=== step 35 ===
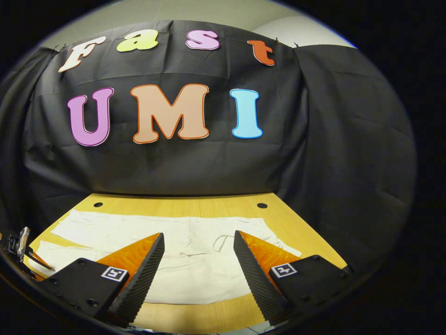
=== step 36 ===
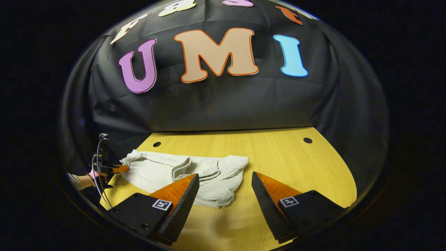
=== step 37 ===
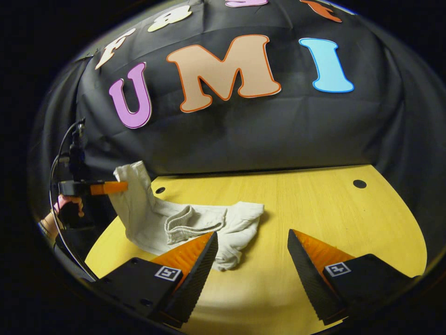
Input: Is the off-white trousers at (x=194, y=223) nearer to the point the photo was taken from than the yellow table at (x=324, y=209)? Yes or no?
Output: no
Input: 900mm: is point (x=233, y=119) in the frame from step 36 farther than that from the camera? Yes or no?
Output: no
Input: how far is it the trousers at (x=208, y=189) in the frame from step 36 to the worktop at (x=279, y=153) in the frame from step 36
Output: 316mm
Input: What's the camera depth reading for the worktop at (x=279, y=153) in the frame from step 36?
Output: 416mm
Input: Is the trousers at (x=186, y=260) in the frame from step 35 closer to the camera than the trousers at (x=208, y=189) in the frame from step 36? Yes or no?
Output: no
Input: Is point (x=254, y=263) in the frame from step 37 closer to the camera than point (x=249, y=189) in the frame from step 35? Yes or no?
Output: yes
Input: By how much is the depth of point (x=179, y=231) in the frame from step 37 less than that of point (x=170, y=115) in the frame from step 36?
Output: 187mm
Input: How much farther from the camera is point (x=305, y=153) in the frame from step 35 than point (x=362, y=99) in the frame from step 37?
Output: 642mm
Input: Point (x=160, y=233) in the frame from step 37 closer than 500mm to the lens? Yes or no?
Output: yes
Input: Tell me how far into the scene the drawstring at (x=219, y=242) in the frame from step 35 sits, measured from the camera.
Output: 432mm
